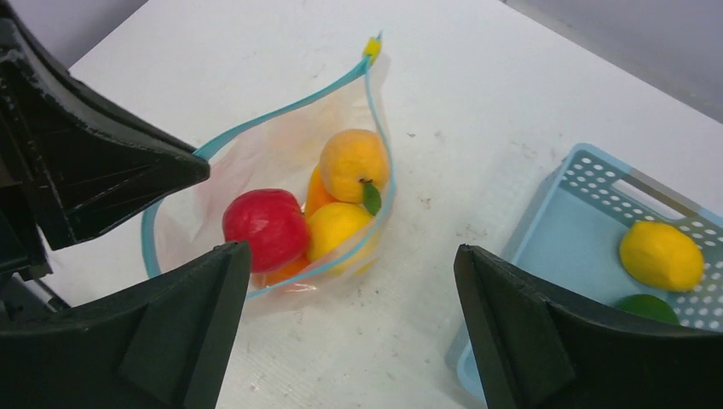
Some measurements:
A hand sweeping in sideways from the right side of the frame would come level with which one first, the red fruit at (264, 221) or the yellow lemon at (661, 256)? Answer in JSON. -> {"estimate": "the yellow lemon"}
If the camera rolled a half turn around its lens axis, which side of the image would the yellow lemon be on, left or right? Answer in JSON. -> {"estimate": "left"}
